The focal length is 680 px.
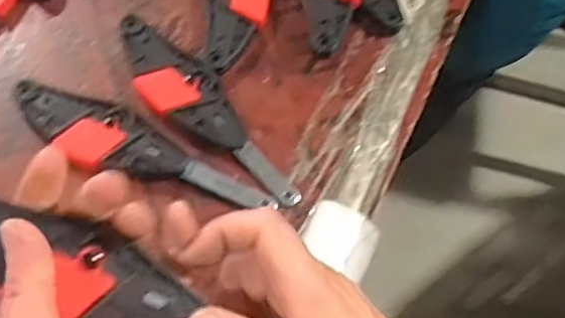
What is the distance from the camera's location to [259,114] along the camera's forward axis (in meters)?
0.47

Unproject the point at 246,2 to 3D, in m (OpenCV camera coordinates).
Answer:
(-0.026, -0.114, 0.490)

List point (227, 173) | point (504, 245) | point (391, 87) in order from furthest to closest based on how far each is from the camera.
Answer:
point (504, 245) > point (391, 87) > point (227, 173)

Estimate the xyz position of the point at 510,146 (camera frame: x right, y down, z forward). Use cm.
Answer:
(41.8, -2.3, 124.2)

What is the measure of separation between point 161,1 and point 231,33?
6.6cm

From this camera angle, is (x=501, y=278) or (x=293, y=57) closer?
(x=293, y=57)

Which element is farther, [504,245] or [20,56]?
[504,245]

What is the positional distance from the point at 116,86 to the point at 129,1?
0.248 feet

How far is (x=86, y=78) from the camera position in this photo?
0.47 metres

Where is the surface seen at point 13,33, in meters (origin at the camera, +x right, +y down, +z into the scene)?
(-0.191, -0.089, 0.477)

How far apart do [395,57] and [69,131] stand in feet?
0.76

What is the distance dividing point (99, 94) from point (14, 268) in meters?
0.22

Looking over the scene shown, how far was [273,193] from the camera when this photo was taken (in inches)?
17.00

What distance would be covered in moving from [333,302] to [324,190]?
15.8 centimetres

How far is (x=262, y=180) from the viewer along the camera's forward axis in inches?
17.14

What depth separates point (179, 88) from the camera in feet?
1.48

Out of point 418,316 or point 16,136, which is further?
point 418,316

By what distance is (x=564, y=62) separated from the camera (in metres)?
1.35

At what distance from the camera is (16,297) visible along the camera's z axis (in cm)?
25.6

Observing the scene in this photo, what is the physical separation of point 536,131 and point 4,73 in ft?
3.29

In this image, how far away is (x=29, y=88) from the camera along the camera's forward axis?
44.4cm

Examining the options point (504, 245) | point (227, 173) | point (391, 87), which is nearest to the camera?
point (227, 173)

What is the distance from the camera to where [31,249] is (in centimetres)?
25.9
